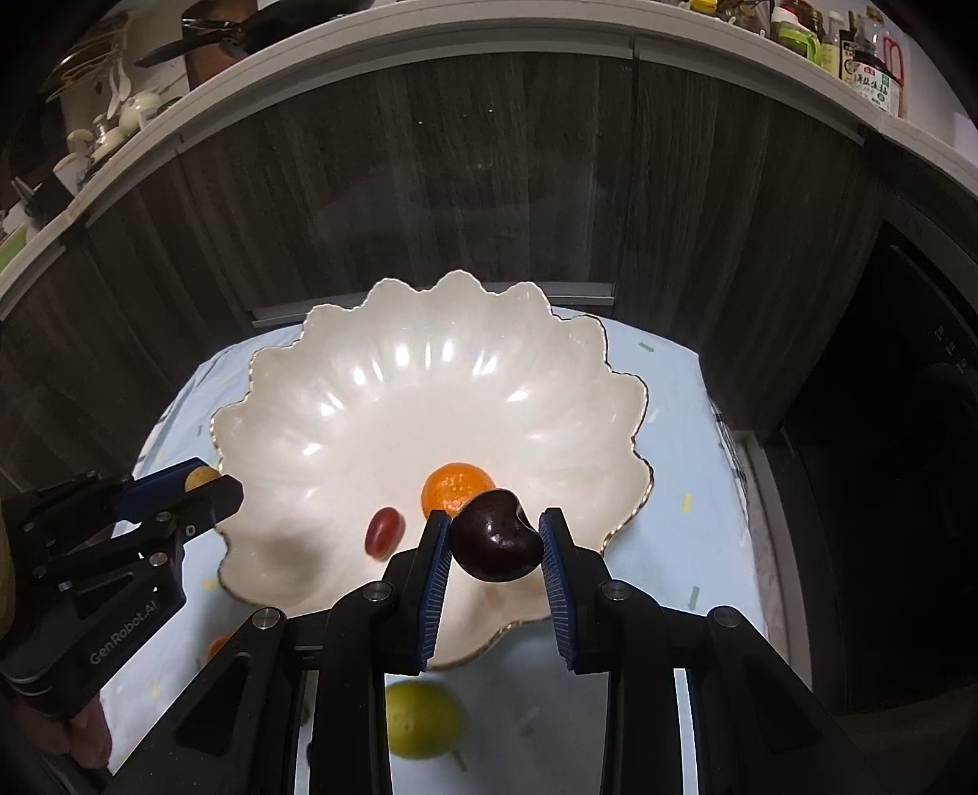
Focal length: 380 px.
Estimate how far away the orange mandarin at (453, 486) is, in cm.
22.2
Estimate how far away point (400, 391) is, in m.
0.303
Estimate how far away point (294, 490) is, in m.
0.245
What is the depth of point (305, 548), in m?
0.216
